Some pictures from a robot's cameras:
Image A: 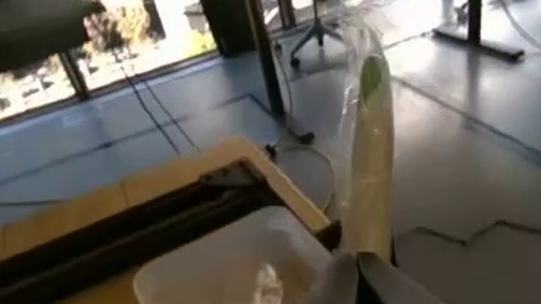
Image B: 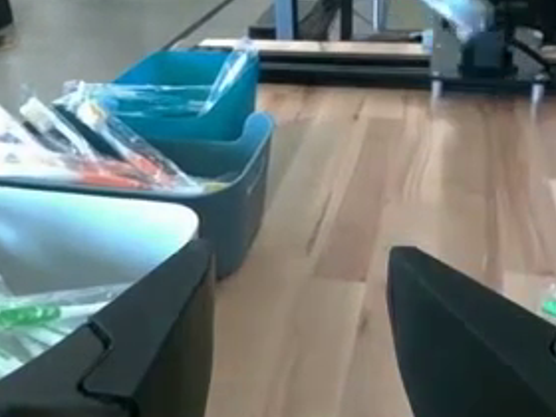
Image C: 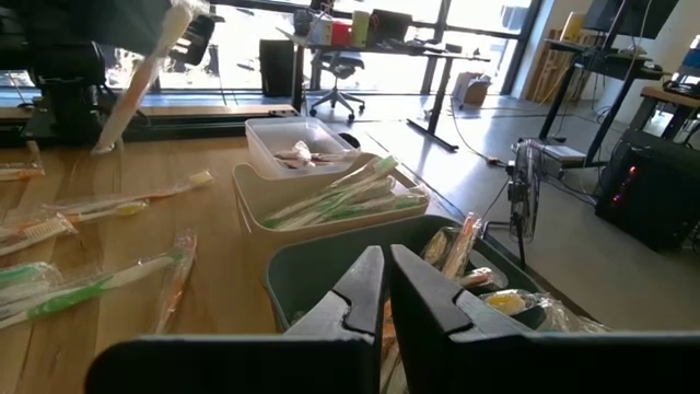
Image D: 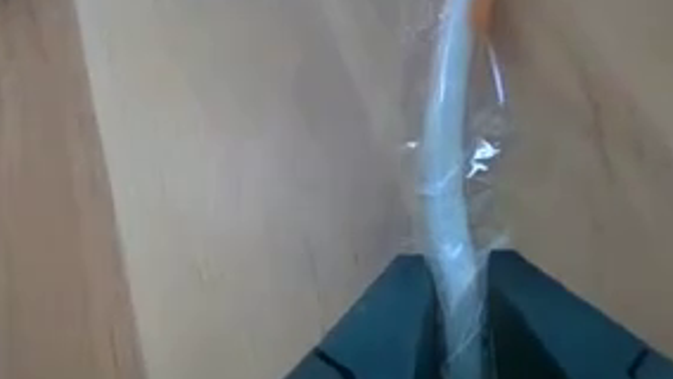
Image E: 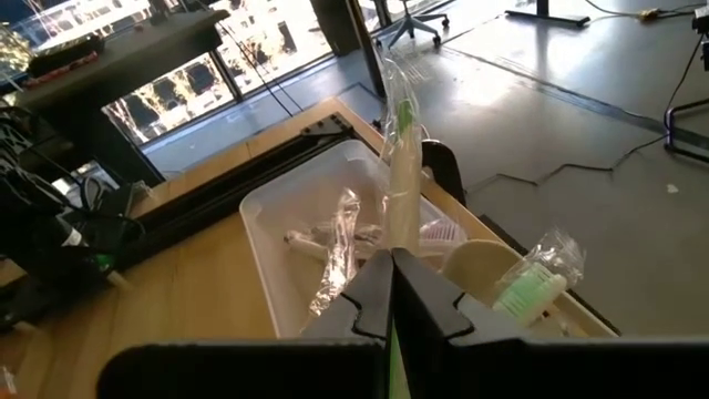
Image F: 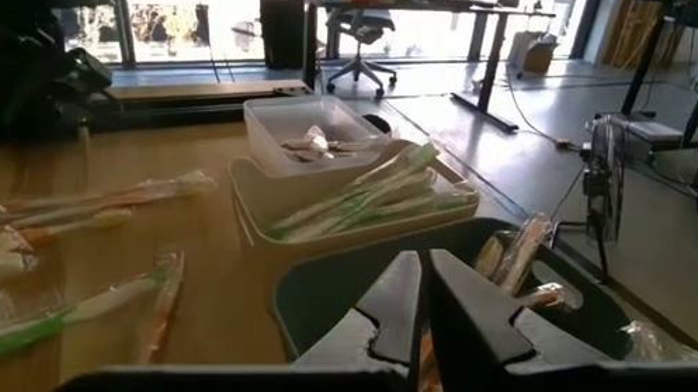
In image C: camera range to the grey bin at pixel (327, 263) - 0.3 m
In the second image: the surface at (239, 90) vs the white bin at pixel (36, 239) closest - The white bin at pixel (36, 239)
